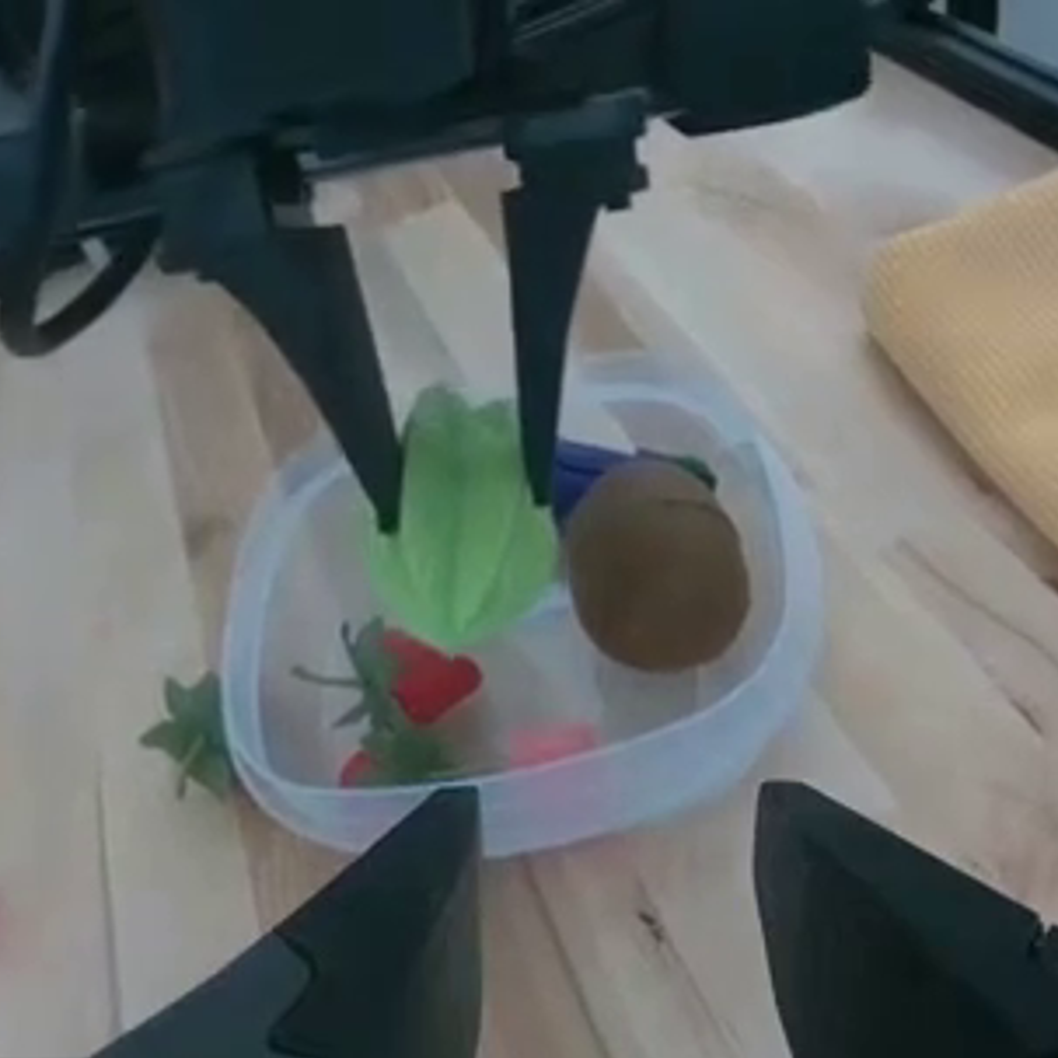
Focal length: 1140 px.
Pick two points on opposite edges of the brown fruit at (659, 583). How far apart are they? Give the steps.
Physical size ≈ 6.5 cm
Edges: (633, 462), (679, 669)
Size in the image = √((679 - 633)² + (669 - 462)²) = 212 px
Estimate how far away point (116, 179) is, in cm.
23.5
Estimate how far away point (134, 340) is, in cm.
57.4
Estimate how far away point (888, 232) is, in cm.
47.4
